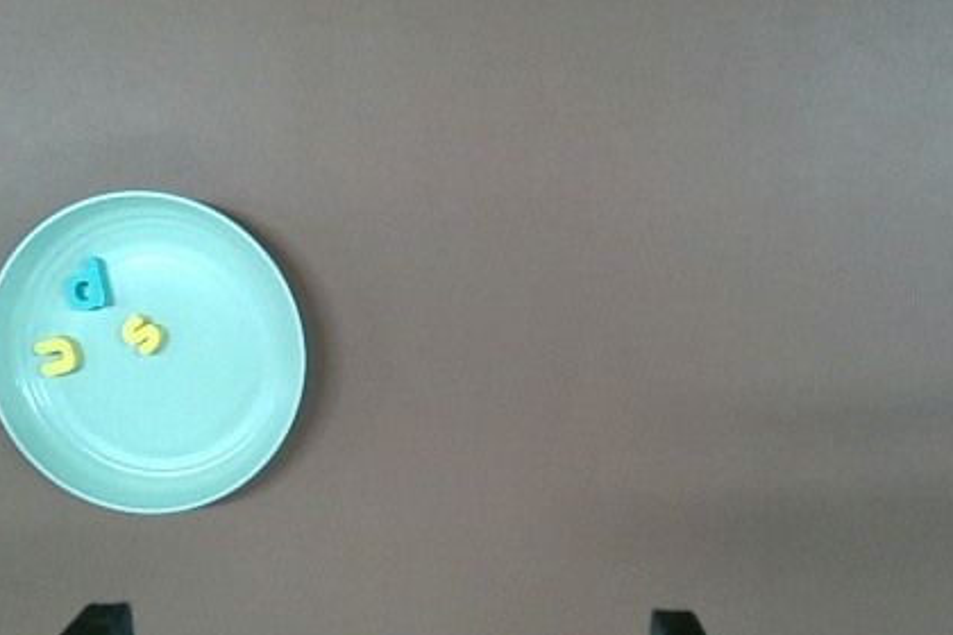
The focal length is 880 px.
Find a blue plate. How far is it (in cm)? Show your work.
Position in the image: (162, 432)
Edge pixels: (145, 193), (145, 511)
Span in pixels = 511 - 193 = 318 px
Real span ~ 19.7 cm
Distance = focal length * real span / span in pixels = 880 * 19.7 / 318 = 54.5 cm
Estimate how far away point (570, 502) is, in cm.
56.0
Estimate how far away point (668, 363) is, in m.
0.550
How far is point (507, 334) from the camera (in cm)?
55.0
